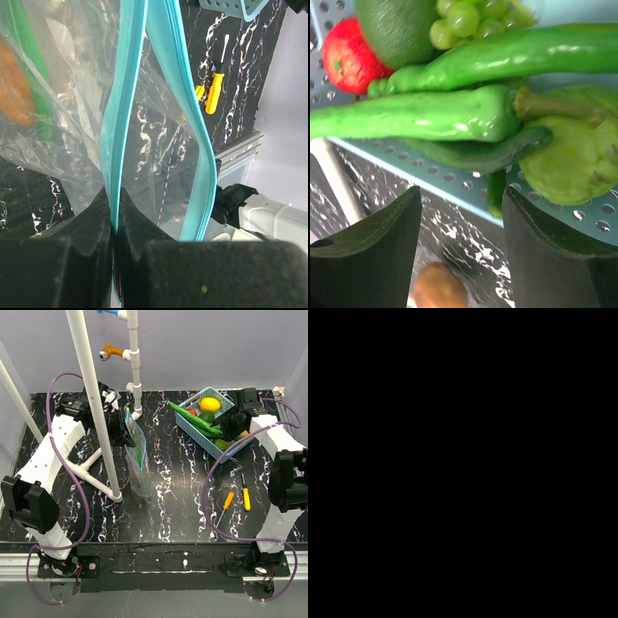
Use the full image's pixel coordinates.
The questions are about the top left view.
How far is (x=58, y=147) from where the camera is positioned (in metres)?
0.366

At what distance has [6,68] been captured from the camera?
270mm

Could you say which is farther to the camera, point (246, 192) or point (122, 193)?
point (246, 192)

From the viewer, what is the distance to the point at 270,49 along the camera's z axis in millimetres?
652

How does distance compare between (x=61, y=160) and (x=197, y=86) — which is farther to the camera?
(x=197, y=86)

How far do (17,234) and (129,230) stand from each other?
371 mm

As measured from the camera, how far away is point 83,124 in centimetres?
37.3

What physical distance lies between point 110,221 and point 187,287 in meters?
0.068

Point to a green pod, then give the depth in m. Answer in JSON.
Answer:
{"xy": [28, 64], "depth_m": 0.291}

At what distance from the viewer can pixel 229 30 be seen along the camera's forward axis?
1.698ft

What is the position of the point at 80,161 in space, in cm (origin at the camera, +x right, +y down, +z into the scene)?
(-10.8, 1.2, 39.7)

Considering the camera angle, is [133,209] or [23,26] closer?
[133,209]

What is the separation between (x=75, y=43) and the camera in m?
0.326

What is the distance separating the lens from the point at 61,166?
38.1cm

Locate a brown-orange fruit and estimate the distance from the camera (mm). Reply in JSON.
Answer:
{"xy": [3, 80], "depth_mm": 273}

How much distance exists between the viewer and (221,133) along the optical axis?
26.45 inches

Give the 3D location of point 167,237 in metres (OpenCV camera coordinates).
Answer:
(0.004, 0.024, 0.081)

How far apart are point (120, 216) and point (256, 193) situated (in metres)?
0.522

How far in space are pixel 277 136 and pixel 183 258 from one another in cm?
83.8
